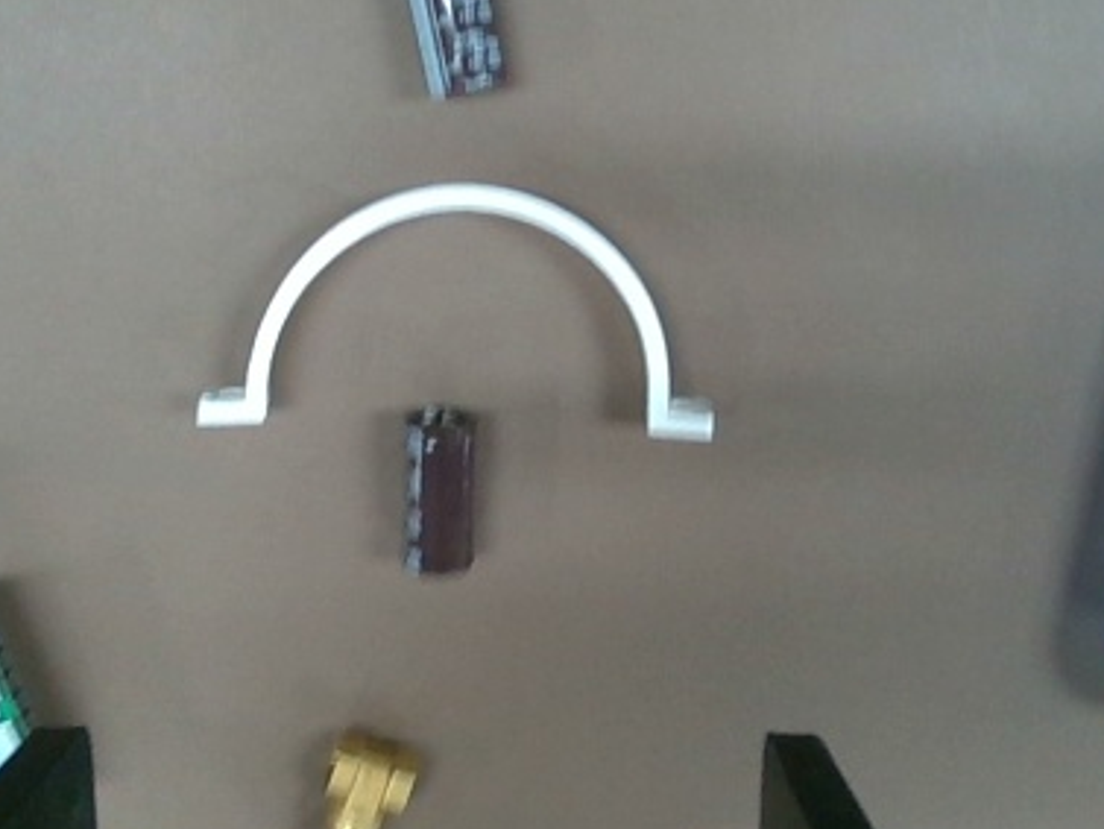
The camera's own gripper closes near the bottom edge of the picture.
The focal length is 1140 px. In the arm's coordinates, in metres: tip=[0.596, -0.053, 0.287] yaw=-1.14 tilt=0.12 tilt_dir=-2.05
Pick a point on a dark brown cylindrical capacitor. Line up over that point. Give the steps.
Dark brown cylindrical capacitor: at (440, 432)
Spot straight below the gripper: (416, 384)
Error right in the image ≈ 0.009 m
Error up in the image ≈ -0.014 m
Image right, in the arm's axes = (cos(yaw), sin(yaw)) = (cos(-1.14), sin(-1.14)) = (0.418, -0.909)
Image up, in the arm's axes = (-sin(yaw), cos(yaw)) = (0.909, 0.418)
Move = error right × image right + error up × image up = 0.009 × (0.418, -0.909) + (-0.014) × (0.909, 0.418) = (-0.009, -0.014) m
Target = tip + move = (0.596, -0.053) + (-0.009, -0.014) = (0.587, -0.067) m
Distance to move = √((-0.009)² + (-0.014)²) = 0.017 m
Lined up before the move (within 0.02 m)? 0.017 < 0.02, so yes
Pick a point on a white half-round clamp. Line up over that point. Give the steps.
White half-round clamp: at (674, 417)
Spot straight below the gripper: (416, 384)
Error right in the image ≈ 0.099 m
Error up in the image ≈ -0.012 m
Image right, in the arm's axes = (cos(yaw), sin(yaw)) = (cos(-1.14), sin(-1.14)) = (0.418, -0.909)
Image up, in the arm's axes = (-sin(yaw), cos(yaw)) = (0.909, 0.418)
Move = error right × image right + error up × image up = 0.099 × (0.418, -0.909) + (-0.012) × (0.909, 0.418) = (0.030, -0.095) m
Target = tip + move = (0.596, -0.053) + (0.030, -0.095) = (0.626, -0.148) m
Distance to move = √(0.030² + (-0.095)²) = 0.100 m
Lined up before the move (within 0.02 m)? 0.100 ≥ 0.02, so no
